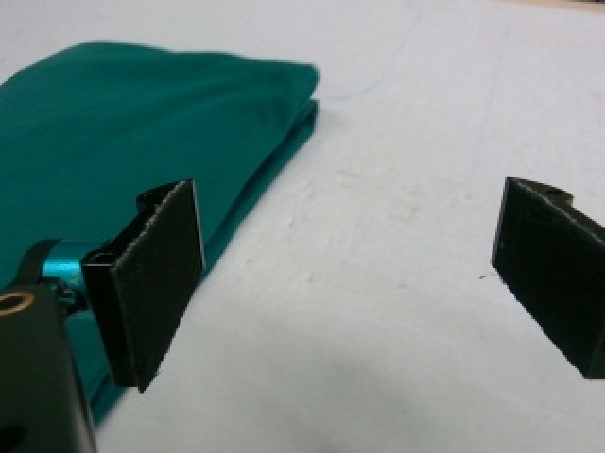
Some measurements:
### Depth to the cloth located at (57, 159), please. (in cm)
23.1

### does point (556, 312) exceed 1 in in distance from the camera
yes

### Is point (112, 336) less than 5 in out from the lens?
yes

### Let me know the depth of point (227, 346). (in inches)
6.2

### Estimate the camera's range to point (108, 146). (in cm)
23.6

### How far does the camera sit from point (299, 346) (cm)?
15.5

